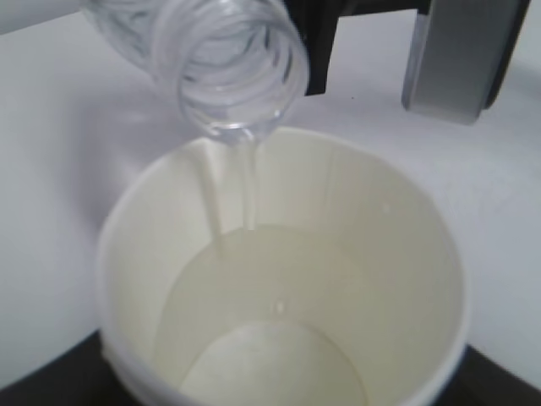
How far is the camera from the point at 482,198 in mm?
258

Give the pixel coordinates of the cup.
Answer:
(283, 279)

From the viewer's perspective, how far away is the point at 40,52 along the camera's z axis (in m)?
0.35

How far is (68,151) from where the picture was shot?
0.27 meters

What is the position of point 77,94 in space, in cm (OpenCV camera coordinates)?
(-14.2, -7.0, 30.9)

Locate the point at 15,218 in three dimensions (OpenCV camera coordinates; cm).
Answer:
(-13.7, 1.6, 22.6)

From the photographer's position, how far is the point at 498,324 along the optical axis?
199 millimetres

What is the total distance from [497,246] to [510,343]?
2.29 inches

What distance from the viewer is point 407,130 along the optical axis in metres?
0.30

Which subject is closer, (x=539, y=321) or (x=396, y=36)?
(x=539, y=321)

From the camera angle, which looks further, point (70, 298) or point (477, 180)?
point (477, 180)

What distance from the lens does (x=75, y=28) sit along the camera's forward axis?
1.243ft

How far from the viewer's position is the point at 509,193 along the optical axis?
0.863 ft

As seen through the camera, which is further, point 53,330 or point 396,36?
point 396,36

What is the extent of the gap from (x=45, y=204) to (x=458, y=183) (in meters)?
0.25

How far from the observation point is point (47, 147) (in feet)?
0.87

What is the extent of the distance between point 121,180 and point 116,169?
0.01 metres

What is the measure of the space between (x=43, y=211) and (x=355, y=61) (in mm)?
274
